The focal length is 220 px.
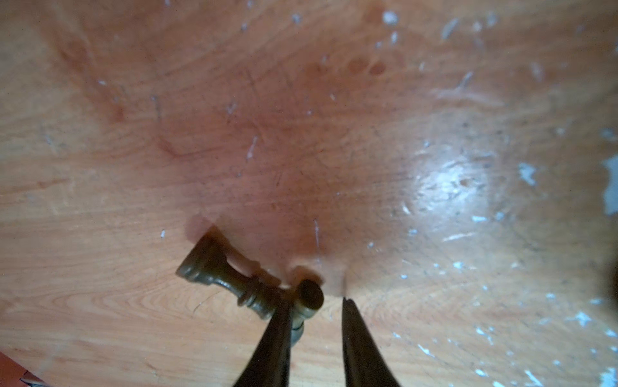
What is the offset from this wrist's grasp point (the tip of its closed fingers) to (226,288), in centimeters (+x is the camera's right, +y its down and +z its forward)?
(-3.8, -0.9, 0.1)

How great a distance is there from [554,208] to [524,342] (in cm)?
7.0

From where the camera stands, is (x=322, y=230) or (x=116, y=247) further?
(x=116, y=247)

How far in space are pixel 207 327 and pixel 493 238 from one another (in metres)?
0.159

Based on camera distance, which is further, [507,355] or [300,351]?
[300,351]

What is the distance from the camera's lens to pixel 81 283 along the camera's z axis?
0.450 feet

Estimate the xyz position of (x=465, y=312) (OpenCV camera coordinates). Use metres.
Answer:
(0.067, 0.051, 0.094)

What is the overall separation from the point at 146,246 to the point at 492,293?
0.158 metres

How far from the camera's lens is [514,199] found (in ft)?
0.223

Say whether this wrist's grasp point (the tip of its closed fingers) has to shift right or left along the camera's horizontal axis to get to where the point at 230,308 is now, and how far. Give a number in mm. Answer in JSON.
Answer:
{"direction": "left", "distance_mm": 47}

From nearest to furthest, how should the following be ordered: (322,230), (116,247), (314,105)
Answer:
(314,105) → (322,230) → (116,247)

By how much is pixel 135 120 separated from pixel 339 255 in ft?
0.295

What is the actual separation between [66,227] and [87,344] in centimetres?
14.5

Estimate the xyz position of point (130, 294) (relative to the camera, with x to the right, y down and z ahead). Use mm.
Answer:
(-112, 62, 134)

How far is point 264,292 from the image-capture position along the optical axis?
9.8 cm

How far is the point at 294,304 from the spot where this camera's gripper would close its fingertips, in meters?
0.008

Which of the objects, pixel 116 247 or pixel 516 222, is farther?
pixel 116 247

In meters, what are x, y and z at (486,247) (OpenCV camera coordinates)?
(0.062, 0.020, 0.078)

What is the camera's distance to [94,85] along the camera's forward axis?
7.3 centimetres

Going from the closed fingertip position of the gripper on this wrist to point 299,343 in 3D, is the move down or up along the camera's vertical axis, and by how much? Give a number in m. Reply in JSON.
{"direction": "down", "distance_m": 0.036}

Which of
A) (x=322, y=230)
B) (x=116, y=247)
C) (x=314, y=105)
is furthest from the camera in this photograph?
(x=116, y=247)

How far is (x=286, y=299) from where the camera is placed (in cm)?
9.9

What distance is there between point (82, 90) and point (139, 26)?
0.035 meters

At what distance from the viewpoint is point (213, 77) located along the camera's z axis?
6.5 cm

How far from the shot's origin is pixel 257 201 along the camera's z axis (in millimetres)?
84

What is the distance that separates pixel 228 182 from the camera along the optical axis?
82 millimetres

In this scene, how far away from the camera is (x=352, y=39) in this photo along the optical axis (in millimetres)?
55
